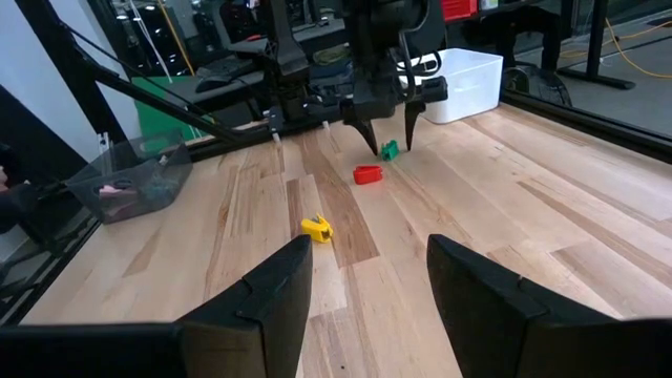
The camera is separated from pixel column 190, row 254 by 42 centimeters.
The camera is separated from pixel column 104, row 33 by 340 centimeters.
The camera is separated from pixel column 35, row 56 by 265 centimeters.
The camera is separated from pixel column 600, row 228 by 30 centimeters.
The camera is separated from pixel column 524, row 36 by 303 centimeters.
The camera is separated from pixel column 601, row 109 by 227 centimeters.
